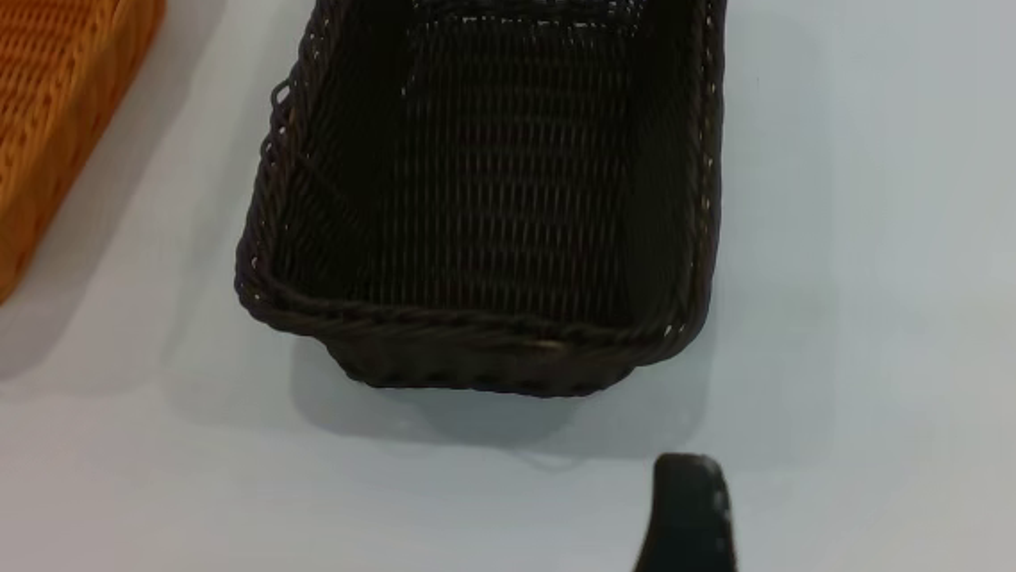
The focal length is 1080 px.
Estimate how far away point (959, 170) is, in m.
0.593
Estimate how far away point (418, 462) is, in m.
0.502
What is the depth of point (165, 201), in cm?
59.2
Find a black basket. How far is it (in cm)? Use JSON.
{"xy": [509, 136], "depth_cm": 60.3}
